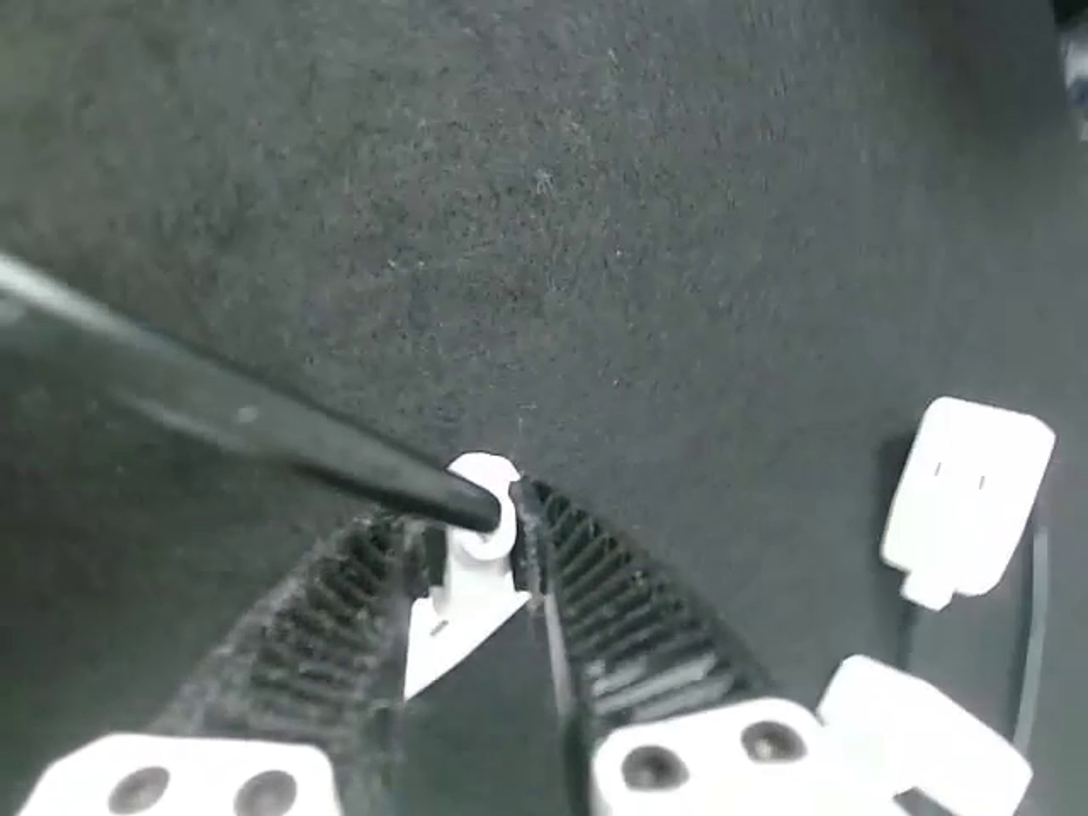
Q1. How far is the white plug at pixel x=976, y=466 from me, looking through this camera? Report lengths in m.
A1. 0.213 meters

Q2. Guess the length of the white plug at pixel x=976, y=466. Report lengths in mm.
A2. 59 millimeters

